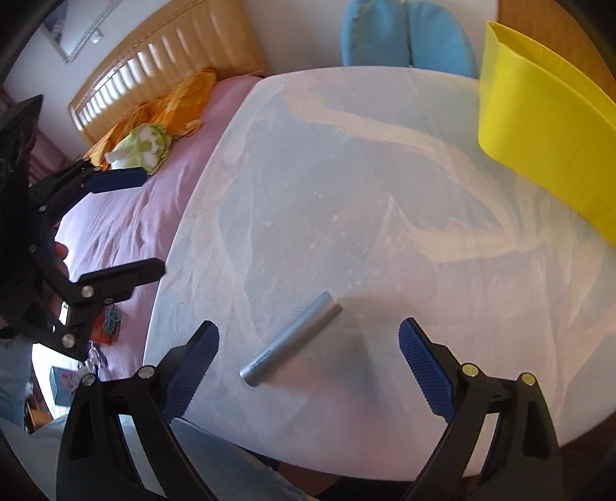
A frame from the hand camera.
[request] Give me the range from the camera to point (x=478, y=299). In millimeters, please.
[reply] 138
[request] In terms of distance to the camera, which is greater: point (x=422, y=318) or point (x=197, y=303)?
[reply] point (x=197, y=303)
[request] Tell me how far it is between point (x=374, y=415) and point (x=422, y=318). In millimeters, please.
[reply] 74
